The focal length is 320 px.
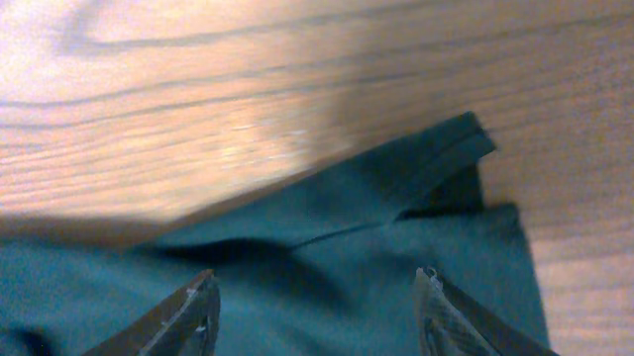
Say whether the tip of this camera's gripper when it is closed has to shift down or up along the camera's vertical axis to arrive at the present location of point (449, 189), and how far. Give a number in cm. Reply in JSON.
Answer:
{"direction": "up", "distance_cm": 3.0}

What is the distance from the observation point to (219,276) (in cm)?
15.6

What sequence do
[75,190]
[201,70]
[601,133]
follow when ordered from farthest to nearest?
1. [75,190]
2. [201,70]
3. [601,133]

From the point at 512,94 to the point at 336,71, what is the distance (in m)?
0.069

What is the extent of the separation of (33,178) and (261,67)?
0.161m

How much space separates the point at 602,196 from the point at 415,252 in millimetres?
70

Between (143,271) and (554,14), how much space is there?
214 millimetres

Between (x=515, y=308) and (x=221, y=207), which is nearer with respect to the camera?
(x=515, y=308)

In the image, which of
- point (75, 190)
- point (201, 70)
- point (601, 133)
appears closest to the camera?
point (601, 133)

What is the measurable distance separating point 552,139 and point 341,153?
0.080 metres

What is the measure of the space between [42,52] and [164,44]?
3.32 inches

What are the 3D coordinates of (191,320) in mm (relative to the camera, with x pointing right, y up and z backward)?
(-28, -33, -74)

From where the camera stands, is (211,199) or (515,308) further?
(211,199)

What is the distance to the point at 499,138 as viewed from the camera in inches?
4.87

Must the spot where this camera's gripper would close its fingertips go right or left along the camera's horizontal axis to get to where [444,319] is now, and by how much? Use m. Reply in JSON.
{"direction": "right", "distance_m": 0.031}

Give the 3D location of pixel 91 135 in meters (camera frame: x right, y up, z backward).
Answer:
(-0.124, 0.023, -0.178)

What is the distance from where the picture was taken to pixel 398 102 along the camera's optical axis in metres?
0.133

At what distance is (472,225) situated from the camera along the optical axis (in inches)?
5.00

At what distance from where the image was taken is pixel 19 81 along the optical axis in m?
0.189

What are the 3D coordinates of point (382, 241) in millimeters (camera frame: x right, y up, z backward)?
(29, -28, -137)

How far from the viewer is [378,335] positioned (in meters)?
0.141

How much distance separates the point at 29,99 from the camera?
0.619 feet

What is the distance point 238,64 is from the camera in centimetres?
15.1

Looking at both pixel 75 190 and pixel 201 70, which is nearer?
pixel 201 70

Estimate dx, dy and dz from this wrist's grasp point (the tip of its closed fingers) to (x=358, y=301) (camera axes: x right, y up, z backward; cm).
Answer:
(2.0, -2.1, -4.8)

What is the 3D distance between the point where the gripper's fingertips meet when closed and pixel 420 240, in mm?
58

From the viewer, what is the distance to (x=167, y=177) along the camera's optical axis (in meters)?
0.166
